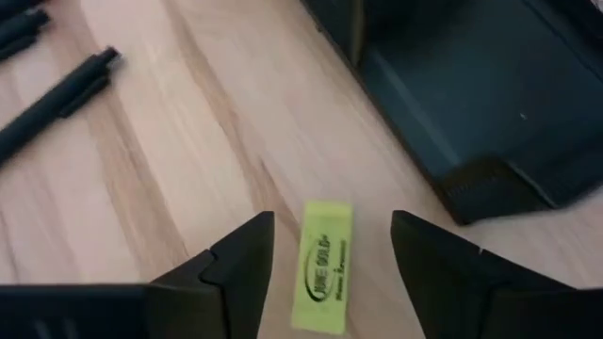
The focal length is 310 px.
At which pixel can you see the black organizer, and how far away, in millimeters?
(471, 104), 131 millimeters

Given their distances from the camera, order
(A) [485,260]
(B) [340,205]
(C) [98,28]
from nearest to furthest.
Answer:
(A) [485,260] < (B) [340,205] < (C) [98,28]

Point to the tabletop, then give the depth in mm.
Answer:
(170, 141), 143 mm

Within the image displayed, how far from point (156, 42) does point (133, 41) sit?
0.044ft

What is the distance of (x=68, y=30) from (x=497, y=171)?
0.699 ft

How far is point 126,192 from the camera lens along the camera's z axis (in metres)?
0.14

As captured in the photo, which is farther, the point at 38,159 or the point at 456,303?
the point at 38,159

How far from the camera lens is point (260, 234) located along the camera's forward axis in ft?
0.27

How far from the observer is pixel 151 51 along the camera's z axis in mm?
156

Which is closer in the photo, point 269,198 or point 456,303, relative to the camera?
point 456,303

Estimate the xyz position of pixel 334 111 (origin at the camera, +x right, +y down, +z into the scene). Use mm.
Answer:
(15, -27, 139)

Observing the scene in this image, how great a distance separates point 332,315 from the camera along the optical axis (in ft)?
0.39

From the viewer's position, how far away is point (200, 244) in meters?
0.13

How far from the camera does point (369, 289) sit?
0.12 meters

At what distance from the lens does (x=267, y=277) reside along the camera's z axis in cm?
9.2

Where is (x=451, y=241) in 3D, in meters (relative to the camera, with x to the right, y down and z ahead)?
(0.037, 0.018, 0.076)

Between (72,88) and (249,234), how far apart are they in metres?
0.13

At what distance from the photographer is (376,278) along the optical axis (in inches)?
4.75

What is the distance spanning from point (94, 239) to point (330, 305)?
10.7 centimetres
